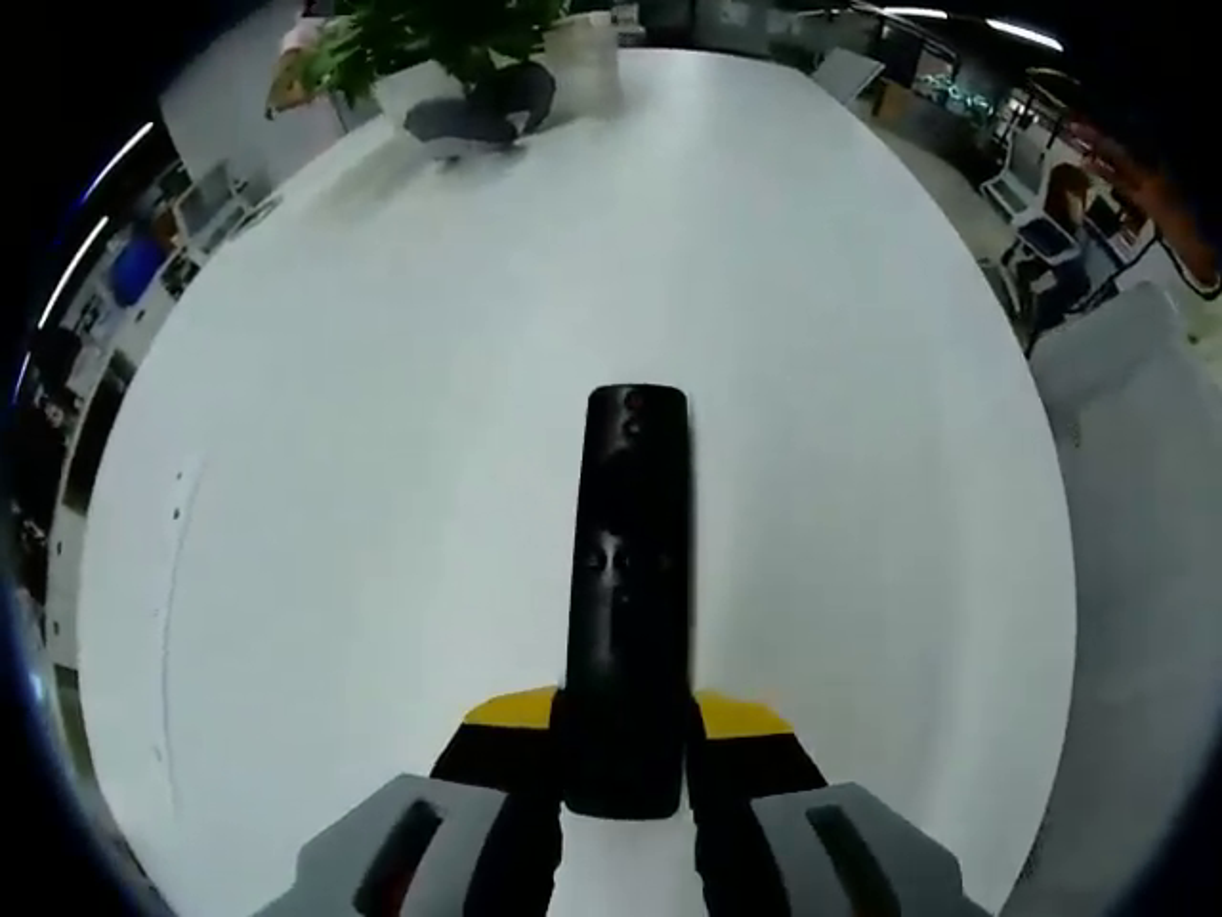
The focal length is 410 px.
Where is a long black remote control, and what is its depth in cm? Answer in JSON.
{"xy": [621, 721], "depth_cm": 10.3}
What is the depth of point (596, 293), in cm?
19.2
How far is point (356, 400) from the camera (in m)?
0.175
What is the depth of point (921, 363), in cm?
17.5
